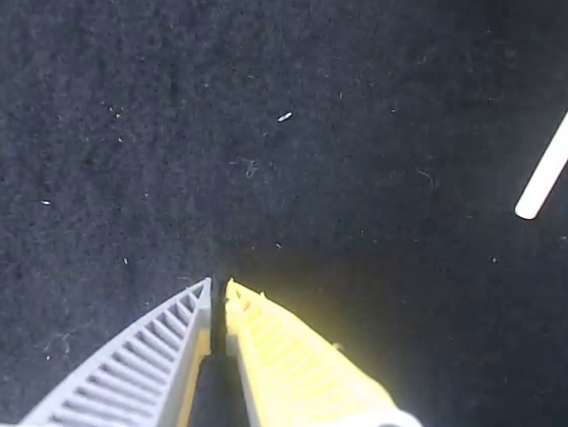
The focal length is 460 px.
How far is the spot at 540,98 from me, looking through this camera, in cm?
14.7
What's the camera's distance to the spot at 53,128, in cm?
14.0
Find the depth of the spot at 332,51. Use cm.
14.5
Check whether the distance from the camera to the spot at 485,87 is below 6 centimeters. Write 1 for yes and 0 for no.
0
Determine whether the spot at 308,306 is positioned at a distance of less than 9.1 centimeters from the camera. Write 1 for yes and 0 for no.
0
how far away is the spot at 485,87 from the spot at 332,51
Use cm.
4.8
